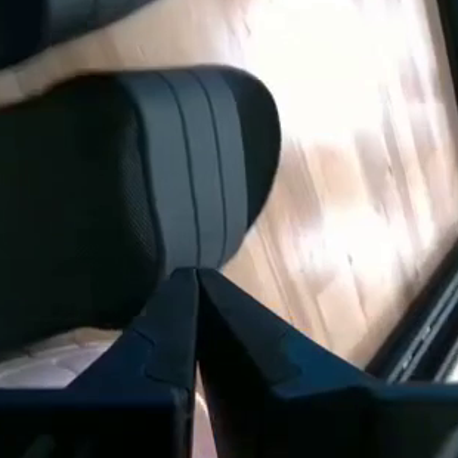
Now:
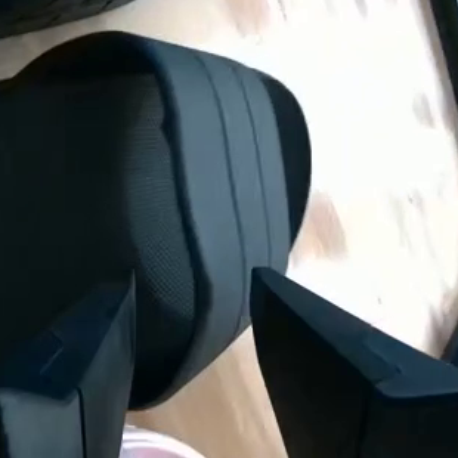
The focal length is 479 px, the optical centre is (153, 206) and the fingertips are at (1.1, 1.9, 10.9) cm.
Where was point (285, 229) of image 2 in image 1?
[243, 210]
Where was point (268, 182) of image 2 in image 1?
[226, 174]
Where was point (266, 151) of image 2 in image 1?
[227, 147]
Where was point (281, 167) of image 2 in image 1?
[242, 158]
